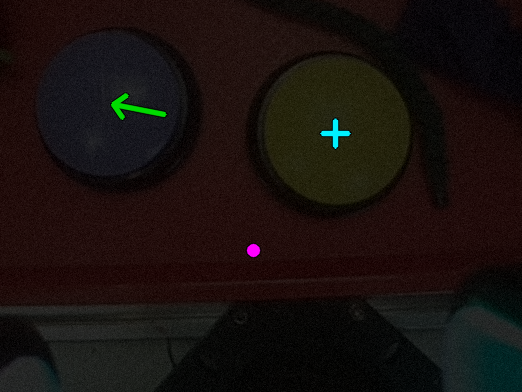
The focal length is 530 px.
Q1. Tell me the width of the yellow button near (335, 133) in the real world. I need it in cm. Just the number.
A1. 8

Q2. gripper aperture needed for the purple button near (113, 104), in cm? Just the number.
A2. 8

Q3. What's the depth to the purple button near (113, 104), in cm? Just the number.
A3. 26

